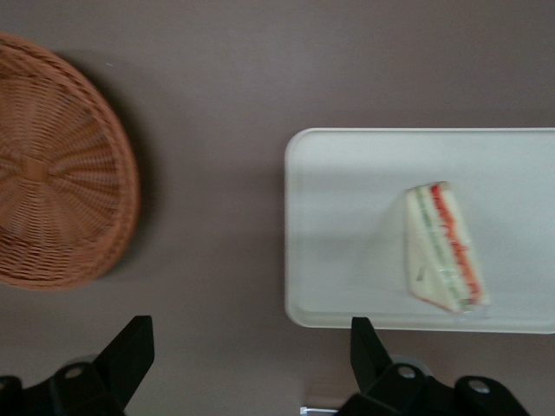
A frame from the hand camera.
Which side edge, right or left, could the sandwich reach only after the longer sideways trip?
left

Laying a cloth over one half of the frame, right or left, which half leaves the sandwich covered?
right

Which side edge of the image, right or left, would the round reddish-brown basket near (52, 182) reach first if pushed sideways along the shortest route out?
left

